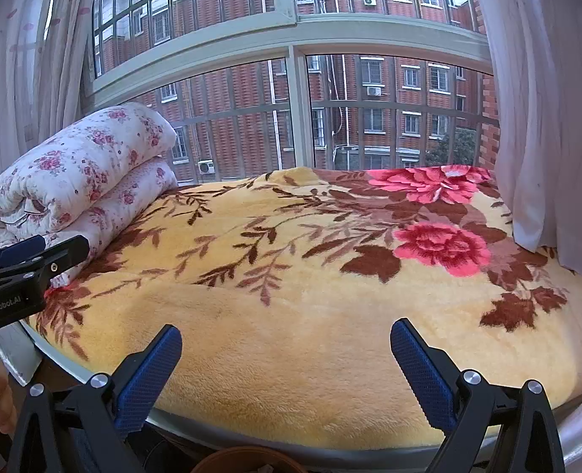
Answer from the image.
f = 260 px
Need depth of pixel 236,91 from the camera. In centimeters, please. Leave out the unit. 78.9
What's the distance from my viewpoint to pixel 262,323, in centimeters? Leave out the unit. 29.6
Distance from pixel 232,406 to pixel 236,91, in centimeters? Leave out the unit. 89.7
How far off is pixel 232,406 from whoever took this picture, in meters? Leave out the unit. 0.210
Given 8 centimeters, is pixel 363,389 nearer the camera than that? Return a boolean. False
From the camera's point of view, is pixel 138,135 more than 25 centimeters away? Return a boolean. True
